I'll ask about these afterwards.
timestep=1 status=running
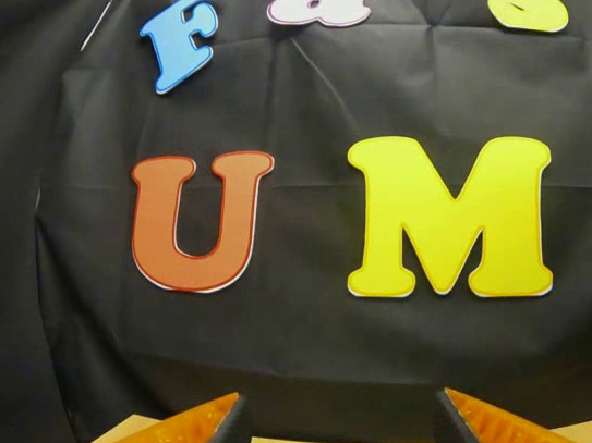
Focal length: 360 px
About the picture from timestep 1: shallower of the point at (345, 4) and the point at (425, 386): the point at (425, 386)
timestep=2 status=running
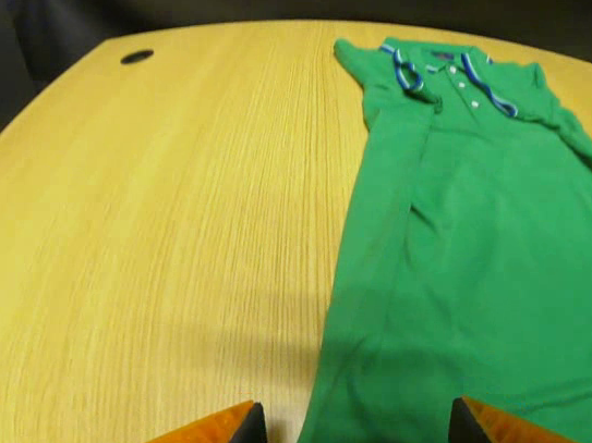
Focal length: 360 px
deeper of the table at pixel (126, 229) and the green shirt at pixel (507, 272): the table
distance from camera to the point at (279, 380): 16.9 cm
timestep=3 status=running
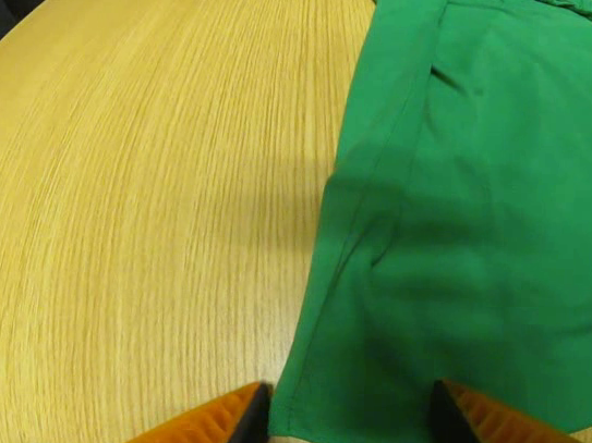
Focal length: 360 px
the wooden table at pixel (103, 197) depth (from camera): 19.6 cm
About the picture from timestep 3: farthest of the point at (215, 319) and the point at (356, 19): the point at (356, 19)
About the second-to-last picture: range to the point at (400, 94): 32.9 cm
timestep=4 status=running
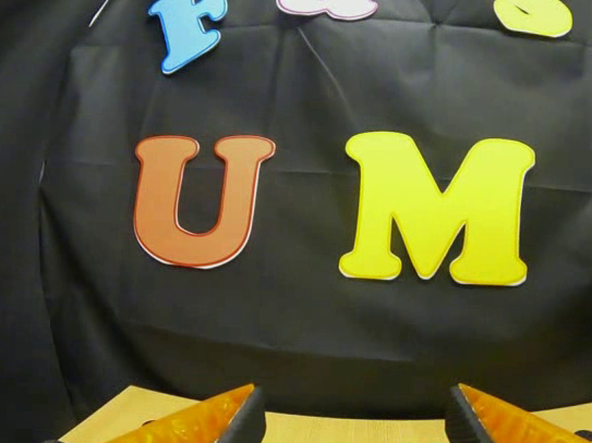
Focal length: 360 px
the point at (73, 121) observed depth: 63.2 cm
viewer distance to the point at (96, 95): 63.9 cm
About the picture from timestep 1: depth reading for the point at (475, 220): 50.1 cm
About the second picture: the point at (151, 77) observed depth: 40.3 cm
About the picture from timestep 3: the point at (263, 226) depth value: 17.1 cm
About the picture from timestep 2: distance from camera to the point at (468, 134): 29.2 cm
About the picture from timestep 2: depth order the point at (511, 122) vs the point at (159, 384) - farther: the point at (511, 122)
